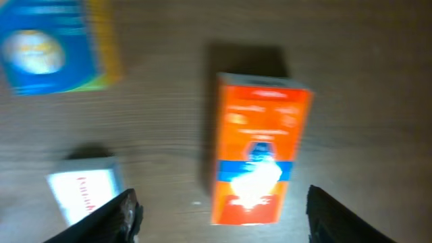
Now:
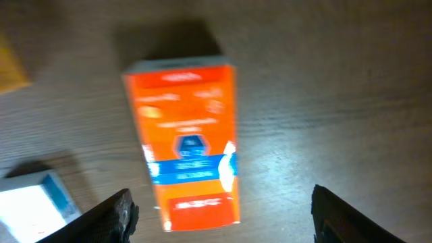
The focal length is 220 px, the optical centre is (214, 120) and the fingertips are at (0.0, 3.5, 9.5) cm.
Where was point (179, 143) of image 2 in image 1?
[251, 147]
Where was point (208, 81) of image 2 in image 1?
[289, 100]
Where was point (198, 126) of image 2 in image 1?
[271, 135]
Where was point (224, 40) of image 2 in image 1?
[295, 67]
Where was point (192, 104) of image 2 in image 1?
[272, 117]
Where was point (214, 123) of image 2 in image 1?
[285, 135]
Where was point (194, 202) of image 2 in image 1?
[246, 200]
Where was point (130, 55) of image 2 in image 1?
[215, 66]
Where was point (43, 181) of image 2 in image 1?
[110, 166]
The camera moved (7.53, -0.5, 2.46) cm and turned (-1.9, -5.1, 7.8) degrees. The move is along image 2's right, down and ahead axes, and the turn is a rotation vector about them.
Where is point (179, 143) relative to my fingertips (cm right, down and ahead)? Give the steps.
In image 1: (251, 147)
Lens distortion: small
Corrected for the turn = (251, 147) rotated by (1.9, 5.1, -7.8) degrees = (274, 133)
Disparity in x = 274 - 179 = 95 px
Pixels from centre = 274 - 214 = 60 px
Depth = (focal length × move right - pixels from centre × move ahead) / disparity = (220 × 7.53 - 60 × 2.46) / 95 = (1656.6 - 147.6) / 95 = 1509 / 95 = 15.9 cm
Right of the camera = (x - centre x) × depth / focal length = (179 - 214) × 15.9 / 220 = -2.5 cm
Down from the camera = (y - centre y) × depth / focal length = (143 - 120) × 15.9 / 220 = 1.7 cm
From the fingertips = (right, down, depth) - fingertips = (-2.5, 1.7, 15.9) - (0.0, 3.5, 9.5) = (-2.5, -1.8, 6.4) cm
Between the fingers? no
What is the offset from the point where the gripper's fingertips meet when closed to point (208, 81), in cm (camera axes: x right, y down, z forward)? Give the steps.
In image 1: (289, 100)
Lens distortion: small
Corrected for the turn = (289, 100) rotated by (1.9, 5.1, -7.8) degrees = (308, 80)
Disparity in x = 308 - 208 = 100 px
Pixels from centre = 308 - 214 = 94 px
Depth = (focal length × move right - pixels from centre × move ahead) / disparity = (220 × 7.53 - 94 × 2.46) / 100 = (1656.6 - 231.24) / 100 = 1425.36 / 100 = 14.3 cm
Right of the camera = (x - centre x) × depth / focal length = (208 - 214) × 14.3 / 220 = -0.4 cm
Down from the camera = (y - centre y) × depth / focal length = (81 - 120) × 14.3 / 220 = -2.5 cm
From the fingertips = (right, down, depth) - fingertips = (-0.4, -2.5, 14.3) - (0.0, 3.5, 9.5) = (-0.4, -6.0, 4.8) cm
Between the fingers? no
